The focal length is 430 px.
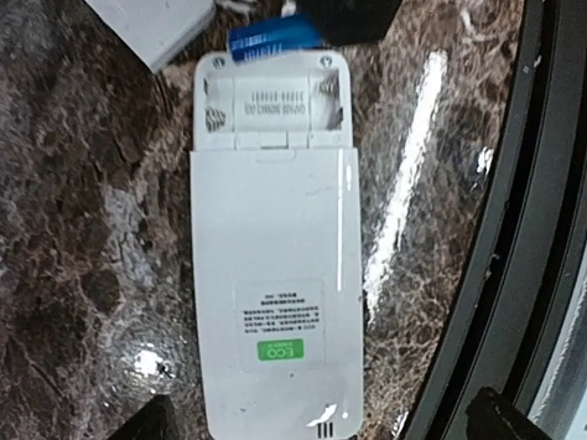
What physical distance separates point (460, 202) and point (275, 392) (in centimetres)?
9.7

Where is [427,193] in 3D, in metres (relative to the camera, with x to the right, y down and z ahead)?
(0.050, -0.009, 0.154)

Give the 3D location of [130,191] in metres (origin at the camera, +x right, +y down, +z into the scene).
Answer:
(-0.059, -0.010, 0.147)

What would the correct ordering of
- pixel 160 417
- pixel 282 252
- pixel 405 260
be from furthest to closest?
1. pixel 405 260
2. pixel 282 252
3. pixel 160 417

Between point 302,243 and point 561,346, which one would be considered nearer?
point 302,243

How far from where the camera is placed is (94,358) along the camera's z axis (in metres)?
0.15

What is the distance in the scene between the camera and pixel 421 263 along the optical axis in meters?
0.15

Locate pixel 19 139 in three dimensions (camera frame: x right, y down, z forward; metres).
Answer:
(-0.109, -0.030, 0.143)

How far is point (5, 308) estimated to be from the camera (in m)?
0.14

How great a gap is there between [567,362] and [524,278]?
49 mm

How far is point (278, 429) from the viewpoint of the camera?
13.5 cm

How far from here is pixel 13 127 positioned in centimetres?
14.2

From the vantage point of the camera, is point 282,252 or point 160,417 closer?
point 160,417

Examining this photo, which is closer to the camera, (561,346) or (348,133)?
(348,133)

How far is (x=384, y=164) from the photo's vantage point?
153 mm

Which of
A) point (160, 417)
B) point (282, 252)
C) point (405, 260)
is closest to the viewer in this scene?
point (160, 417)

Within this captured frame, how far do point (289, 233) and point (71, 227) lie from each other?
8.3 cm

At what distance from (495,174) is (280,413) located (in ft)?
0.40

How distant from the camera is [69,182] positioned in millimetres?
145

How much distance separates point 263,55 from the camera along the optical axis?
10.7cm

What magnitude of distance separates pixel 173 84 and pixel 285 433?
13.0cm

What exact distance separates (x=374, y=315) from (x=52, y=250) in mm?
125

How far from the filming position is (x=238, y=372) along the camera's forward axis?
133mm
